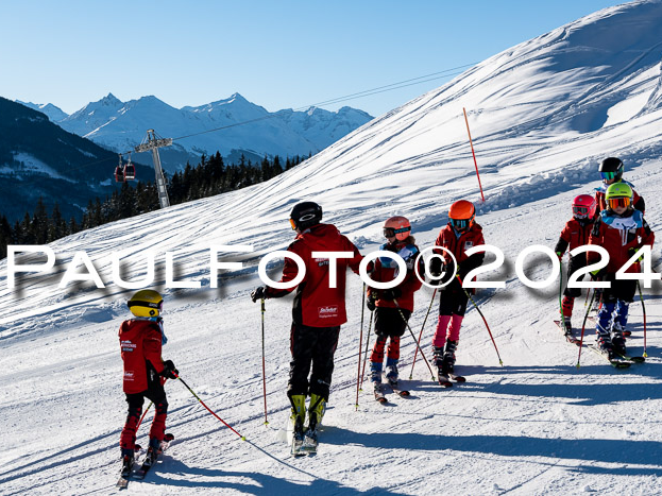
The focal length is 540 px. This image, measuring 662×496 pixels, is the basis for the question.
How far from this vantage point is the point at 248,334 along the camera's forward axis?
8509mm

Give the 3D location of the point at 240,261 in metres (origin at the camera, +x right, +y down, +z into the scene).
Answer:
(-2.27, 0.35, 13.60)

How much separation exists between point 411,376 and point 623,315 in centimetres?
214

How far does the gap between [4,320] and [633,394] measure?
40.8ft

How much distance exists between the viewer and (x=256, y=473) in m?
4.27

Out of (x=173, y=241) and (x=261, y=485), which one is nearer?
(x=261, y=485)

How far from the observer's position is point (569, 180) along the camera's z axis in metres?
14.9

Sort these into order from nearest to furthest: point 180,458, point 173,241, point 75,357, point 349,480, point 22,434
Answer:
point 349,480
point 180,458
point 22,434
point 75,357
point 173,241

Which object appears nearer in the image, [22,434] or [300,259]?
[300,259]

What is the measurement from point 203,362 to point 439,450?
13.8 feet

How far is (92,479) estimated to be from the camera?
4.64 m

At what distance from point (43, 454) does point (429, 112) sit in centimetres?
2966

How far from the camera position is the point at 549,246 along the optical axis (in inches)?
398

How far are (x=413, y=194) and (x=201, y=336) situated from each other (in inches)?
418

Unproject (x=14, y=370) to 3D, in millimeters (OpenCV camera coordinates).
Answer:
(-5075, 1958, 8693)

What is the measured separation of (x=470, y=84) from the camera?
35.0 meters

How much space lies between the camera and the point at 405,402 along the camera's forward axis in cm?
517

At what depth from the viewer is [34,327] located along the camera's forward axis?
10959mm

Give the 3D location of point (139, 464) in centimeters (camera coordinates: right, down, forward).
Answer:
(-167, 189, 473)

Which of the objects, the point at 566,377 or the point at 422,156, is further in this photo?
the point at 422,156

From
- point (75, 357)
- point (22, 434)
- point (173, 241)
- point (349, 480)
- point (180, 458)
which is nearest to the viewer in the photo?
point (349, 480)

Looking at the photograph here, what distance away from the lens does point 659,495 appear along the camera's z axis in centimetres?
323

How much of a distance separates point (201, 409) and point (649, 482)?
4.18 meters
